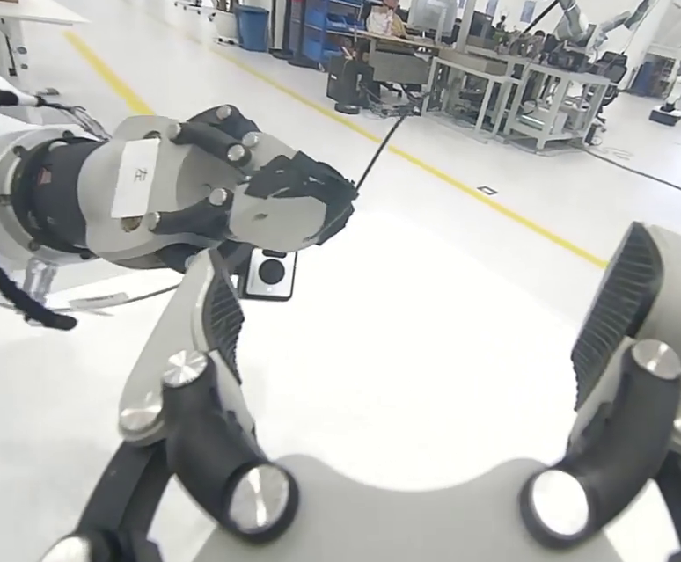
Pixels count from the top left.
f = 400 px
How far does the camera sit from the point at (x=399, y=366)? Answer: Approx. 46 centimeters
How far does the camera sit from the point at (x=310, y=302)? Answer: Approx. 53 centimeters
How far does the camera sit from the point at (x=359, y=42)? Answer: Approx. 370 centimeters
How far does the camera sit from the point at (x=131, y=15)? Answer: Approx. 523 centimeters
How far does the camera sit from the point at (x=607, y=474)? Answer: Approx. 6 centimeters
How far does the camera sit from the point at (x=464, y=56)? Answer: Approx. 351 centimeters
